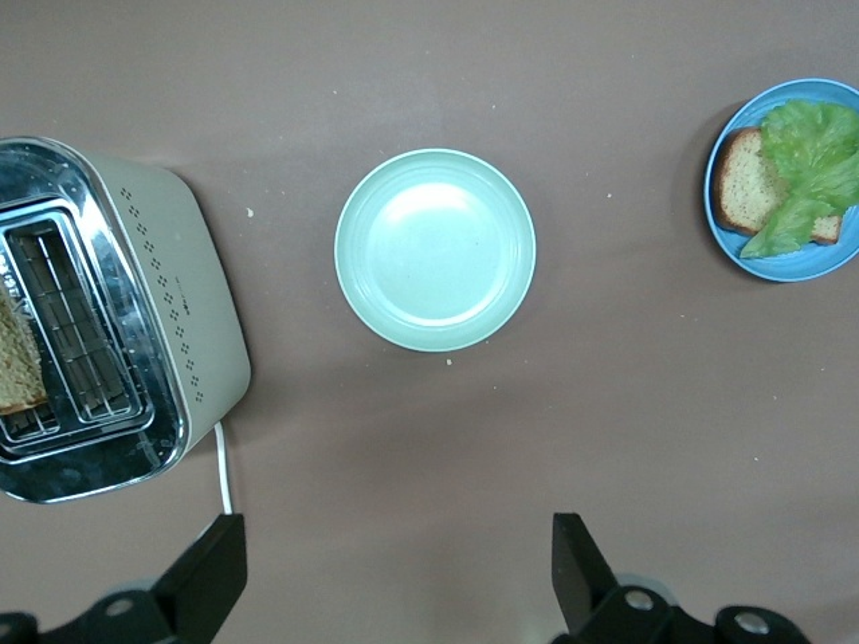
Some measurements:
Prompt: Camera-to-toaster range (mm)? A rough figure will do.
Response: approximately 347 mm

Prompt: how wide the blue plate near 434,242 is (mm)? A rough figure will do.
Response: approximately 199 mm

